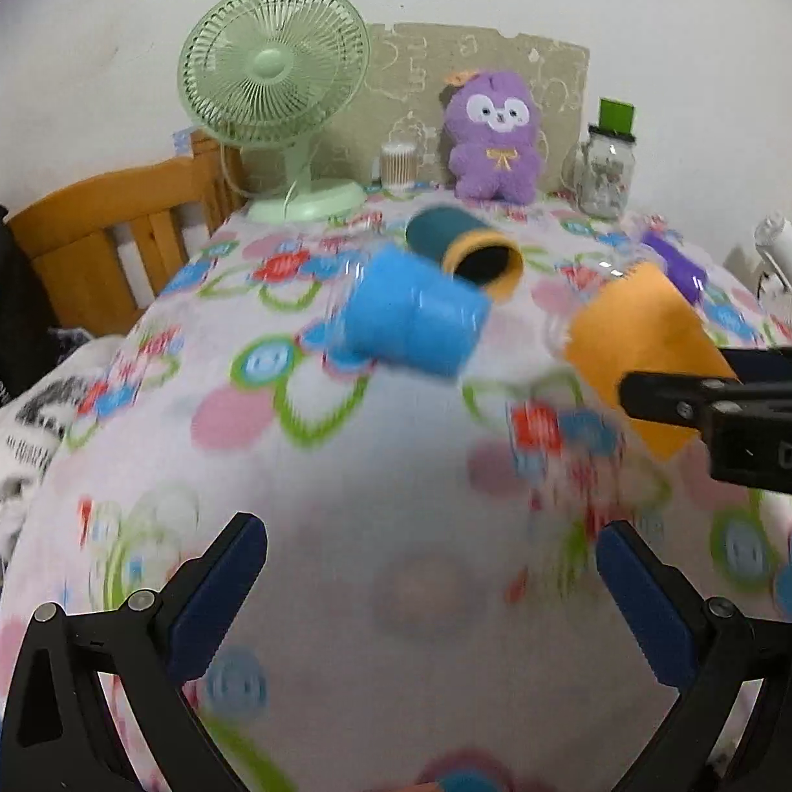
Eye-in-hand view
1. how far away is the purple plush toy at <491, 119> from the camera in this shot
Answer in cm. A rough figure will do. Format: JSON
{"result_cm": 45}
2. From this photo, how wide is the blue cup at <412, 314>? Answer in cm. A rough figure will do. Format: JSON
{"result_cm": 7}
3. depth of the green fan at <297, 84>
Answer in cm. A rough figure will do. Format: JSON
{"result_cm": 31}
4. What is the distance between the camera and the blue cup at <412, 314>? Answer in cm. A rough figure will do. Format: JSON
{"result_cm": 21}
